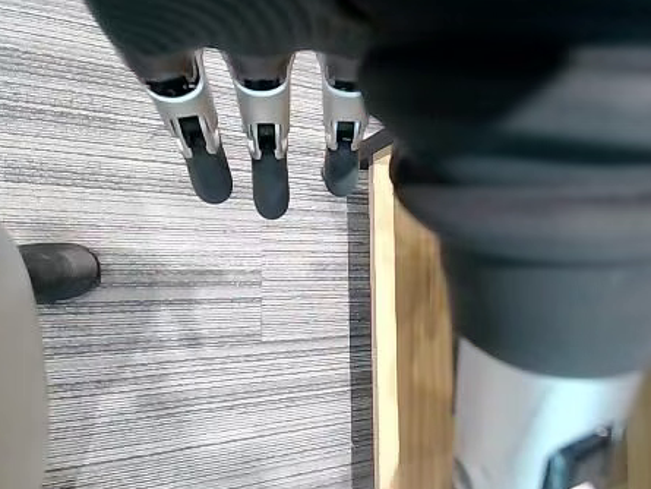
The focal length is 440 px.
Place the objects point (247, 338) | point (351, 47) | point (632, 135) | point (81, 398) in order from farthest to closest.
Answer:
1. point (247, 338)
2. point (81, 398)
3. point (351, 47)
4. point (632, 135)

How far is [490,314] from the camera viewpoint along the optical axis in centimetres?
6.8

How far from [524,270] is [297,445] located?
24.59 inches

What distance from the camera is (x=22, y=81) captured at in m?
0.487

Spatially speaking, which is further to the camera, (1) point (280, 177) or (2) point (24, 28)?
(2) point (24, 28)

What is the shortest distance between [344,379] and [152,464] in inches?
11.23

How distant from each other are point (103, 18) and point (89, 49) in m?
0.538

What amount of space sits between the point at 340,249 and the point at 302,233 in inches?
2.65

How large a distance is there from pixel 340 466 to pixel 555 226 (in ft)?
2.209

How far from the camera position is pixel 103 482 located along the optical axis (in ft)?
1.621

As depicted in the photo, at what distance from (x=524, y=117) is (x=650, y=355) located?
3.9 cm

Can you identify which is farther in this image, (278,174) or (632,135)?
(278,174)

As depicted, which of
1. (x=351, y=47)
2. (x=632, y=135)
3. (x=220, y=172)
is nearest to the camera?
(x=632, y=135)

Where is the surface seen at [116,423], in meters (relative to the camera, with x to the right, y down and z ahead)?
(-0.250, 0.214, 0.505)

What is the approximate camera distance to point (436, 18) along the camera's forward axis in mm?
55

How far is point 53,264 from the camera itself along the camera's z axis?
439 mm

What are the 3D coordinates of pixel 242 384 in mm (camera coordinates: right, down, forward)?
(-113, 189, 581)

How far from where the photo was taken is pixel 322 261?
0.651 m

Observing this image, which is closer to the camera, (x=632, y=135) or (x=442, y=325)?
(x=632, y=135)

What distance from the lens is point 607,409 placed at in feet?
0.217

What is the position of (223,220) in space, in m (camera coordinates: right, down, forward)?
(-0.137, -0.032, 0.582)

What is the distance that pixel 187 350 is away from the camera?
1.805 ft

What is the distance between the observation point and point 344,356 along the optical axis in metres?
0.660
